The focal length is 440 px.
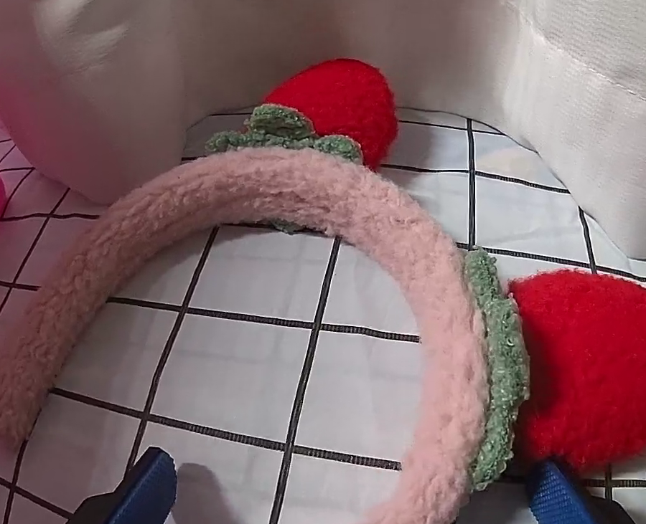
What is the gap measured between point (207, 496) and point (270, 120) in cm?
11.7

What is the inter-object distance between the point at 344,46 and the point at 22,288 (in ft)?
0.58

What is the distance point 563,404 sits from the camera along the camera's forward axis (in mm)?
90

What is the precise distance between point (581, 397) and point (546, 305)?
0.083ft

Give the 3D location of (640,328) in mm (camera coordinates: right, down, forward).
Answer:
(82, 14, 91)

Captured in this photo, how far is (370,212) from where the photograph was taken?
5.16 inches

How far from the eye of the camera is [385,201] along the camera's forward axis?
0.423ft

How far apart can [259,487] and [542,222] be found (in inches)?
5.37

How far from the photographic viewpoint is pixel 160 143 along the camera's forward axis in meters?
0.18

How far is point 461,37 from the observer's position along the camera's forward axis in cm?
16.9

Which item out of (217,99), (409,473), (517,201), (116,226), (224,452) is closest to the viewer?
(409,473)

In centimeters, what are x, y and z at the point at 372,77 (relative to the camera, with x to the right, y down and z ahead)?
(1.8, -7.4, 16.3)

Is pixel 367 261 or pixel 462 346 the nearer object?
pixel 462 346

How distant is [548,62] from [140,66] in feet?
0.48

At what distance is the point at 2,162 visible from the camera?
0.23 meters

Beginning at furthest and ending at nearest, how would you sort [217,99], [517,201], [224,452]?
1. [217,99]
2. [517,201]
3. [224,452]

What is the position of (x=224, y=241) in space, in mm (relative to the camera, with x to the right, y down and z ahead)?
(-36, -8, 161)

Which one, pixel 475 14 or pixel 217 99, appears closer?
pixel 475 14

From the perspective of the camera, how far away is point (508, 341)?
0.305 feet

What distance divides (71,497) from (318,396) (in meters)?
0.09

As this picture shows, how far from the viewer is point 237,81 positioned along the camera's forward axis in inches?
8.19

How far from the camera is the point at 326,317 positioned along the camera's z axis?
13.8cm
